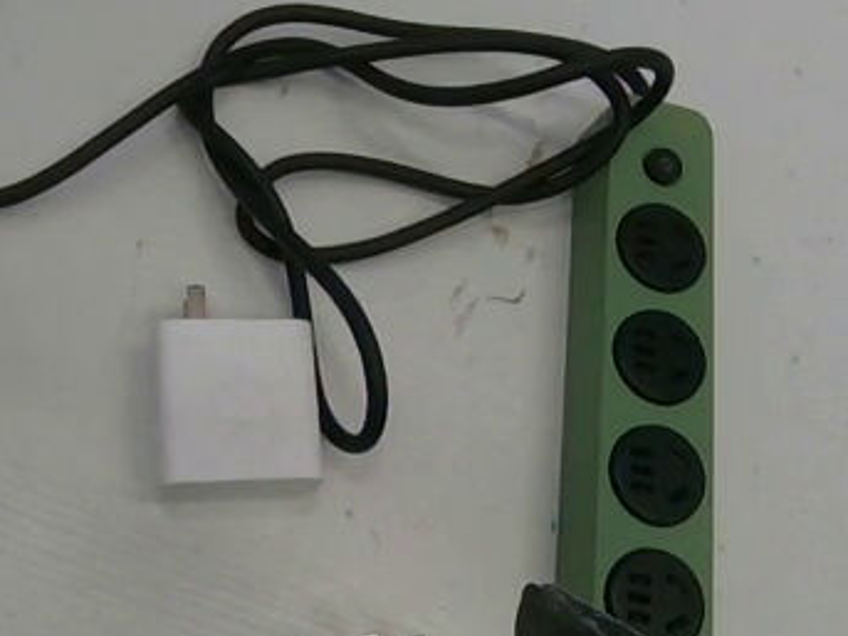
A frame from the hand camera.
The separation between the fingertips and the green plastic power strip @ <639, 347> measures 247 millimetres.
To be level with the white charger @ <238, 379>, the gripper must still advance 145 millimetres.
